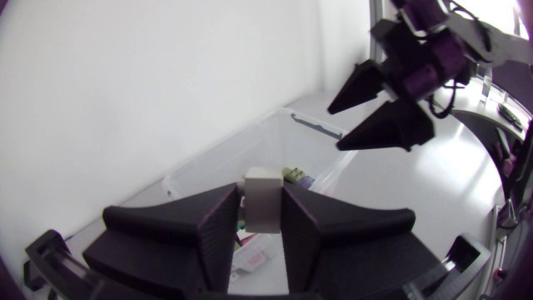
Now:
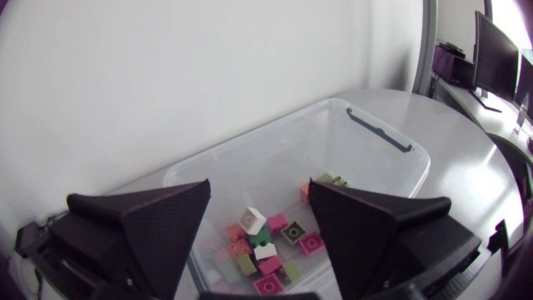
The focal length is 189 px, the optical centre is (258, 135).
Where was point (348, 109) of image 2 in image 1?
[292, 114]
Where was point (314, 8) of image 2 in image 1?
[265, 28]
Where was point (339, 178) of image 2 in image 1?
[296, 169]
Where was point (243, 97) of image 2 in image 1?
[212, 114]
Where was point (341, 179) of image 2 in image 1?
[298, 169]
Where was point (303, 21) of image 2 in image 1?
[256, 41]
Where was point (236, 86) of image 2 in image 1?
[205, 106]
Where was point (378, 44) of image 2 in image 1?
[330, 47]
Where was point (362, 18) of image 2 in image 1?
[311, 28]
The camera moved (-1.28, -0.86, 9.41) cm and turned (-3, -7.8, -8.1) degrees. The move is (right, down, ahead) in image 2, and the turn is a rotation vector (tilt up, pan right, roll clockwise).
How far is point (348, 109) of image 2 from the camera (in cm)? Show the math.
Match in image 1: (292, 114)
Lens distortion: too large to triangulate
Depth by eye ~ 26.9 cm
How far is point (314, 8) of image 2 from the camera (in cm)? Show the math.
Match in image 1: (265, 28)
Lens distortion: too large to triangulate
Depth by eye ~ 45.0 cm
